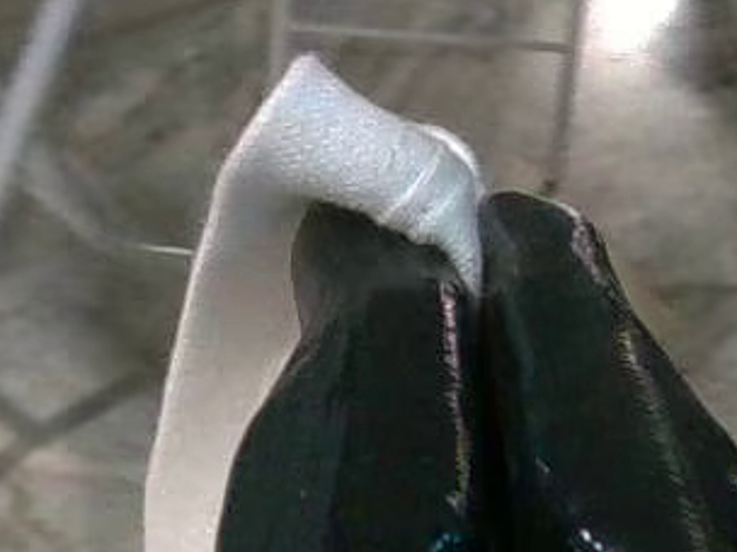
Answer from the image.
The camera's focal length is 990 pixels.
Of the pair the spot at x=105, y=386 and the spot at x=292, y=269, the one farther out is the spot at x=105, y=386.
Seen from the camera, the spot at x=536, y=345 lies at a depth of seven centimetres.
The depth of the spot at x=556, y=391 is six centimetres.
